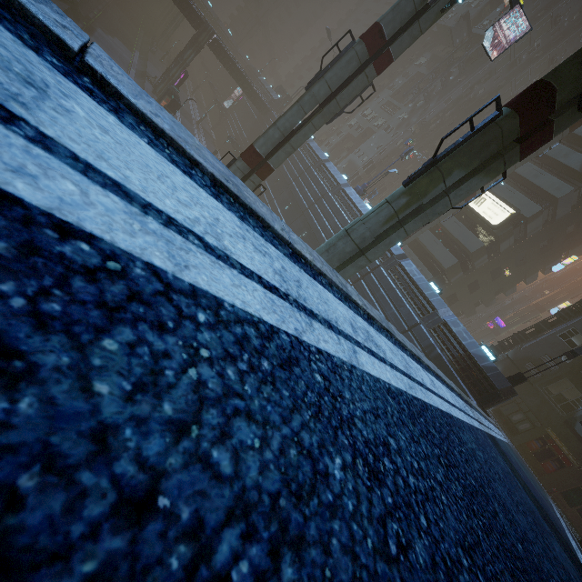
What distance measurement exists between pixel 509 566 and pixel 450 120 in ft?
210

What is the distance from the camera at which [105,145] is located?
0.82 meters

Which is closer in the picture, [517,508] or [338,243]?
[517,508]

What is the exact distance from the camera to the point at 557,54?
46.5m

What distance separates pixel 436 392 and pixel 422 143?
2379 inches

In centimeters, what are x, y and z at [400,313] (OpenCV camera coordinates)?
(813, 165, 2159)

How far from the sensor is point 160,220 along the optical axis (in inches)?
32.5

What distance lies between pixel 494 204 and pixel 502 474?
35622 millimetres

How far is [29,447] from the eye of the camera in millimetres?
329

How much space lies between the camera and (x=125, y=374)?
47 centimetres

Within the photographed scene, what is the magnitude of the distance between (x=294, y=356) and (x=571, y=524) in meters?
33.0

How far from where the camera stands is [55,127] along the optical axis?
2.27ft

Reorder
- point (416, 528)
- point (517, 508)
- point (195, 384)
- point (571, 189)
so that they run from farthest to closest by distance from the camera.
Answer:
point (571, 189), point (517, 508), point (416, 528), point (195, 384)

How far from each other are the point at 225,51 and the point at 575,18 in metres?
53.5

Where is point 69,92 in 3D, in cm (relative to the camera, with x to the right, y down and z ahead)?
(-67, -60, 88)

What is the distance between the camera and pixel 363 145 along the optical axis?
53.0 metres

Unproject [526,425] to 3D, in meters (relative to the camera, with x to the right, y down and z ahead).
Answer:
(20.08, 11.42, 24.77)

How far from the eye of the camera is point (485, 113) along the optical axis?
5069cm

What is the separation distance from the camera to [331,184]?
32594 mm

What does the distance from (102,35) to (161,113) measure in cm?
6222

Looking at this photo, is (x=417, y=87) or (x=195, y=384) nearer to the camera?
(x=195, y=384)

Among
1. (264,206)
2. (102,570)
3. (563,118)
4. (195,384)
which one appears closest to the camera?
(102,570)

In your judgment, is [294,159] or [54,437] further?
[294,159]
